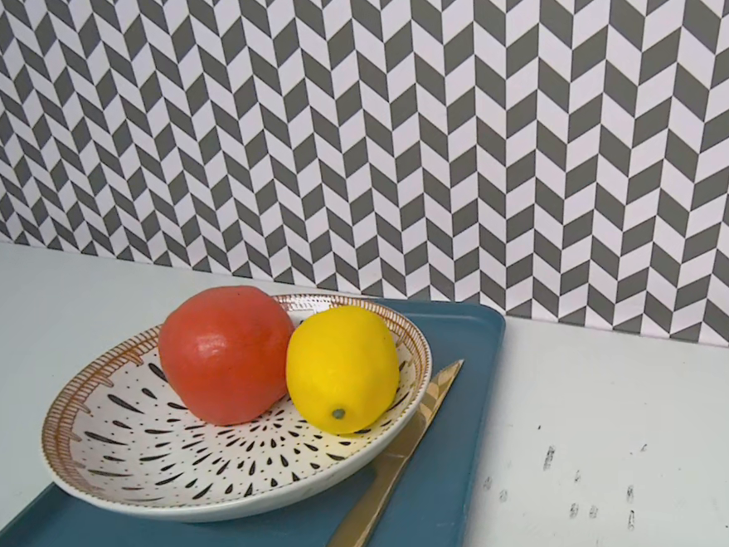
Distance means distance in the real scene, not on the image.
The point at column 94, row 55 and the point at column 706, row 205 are twenty-one inches apart.
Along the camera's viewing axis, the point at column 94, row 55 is twenty-two inches out.
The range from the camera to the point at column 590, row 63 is fifteen inches.
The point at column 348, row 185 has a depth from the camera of twenty inches.
